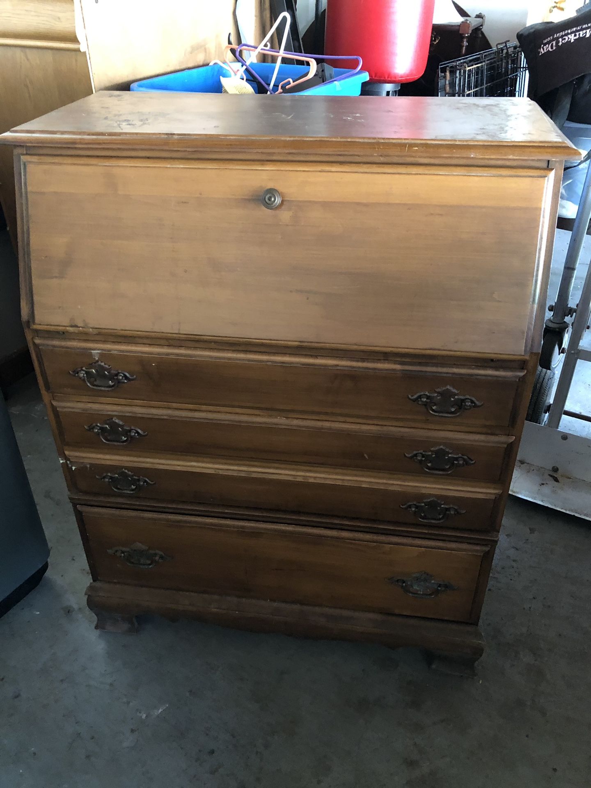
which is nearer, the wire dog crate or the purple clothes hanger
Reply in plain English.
Between the wire dog crate and the purple clothes hanger, the one more in the foreground is the purple clothes hanger.
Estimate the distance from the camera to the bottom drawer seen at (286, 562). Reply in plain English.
The bottom drawer seen at (286, 562) is at a depth of 1.48 m.
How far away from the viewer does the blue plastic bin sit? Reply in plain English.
Looking through the camera, the blue plastic bin is about 1.87 m away.
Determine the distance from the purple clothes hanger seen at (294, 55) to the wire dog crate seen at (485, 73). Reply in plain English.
The vector from the purple clothes hanger seen at (294, 55) to the wire dog crate seen at (485, 73) has a length of 1.01 m.
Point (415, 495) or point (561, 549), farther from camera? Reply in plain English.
Out of point (415, 495) and point (561, 549), the one further from the camera is point (561, 549).
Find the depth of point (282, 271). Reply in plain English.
Measured from the camera, point (282, 271) is 1.23 m away.
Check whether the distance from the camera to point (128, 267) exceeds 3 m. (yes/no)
No.
